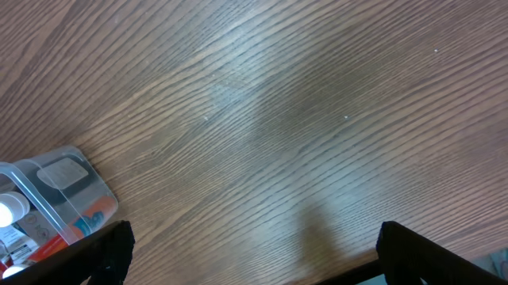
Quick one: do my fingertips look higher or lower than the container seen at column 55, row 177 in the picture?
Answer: The fingertips are lower in the picture.
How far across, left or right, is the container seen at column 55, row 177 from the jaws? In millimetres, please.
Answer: Estimate: 228mm left.
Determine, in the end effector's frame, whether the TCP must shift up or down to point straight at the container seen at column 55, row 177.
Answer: Move down.
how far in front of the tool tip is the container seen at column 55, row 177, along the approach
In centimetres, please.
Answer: 17.8cm forward.
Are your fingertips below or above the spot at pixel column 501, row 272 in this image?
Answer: In the image, the fingertips are above the spot at pixel column 501, row 272.
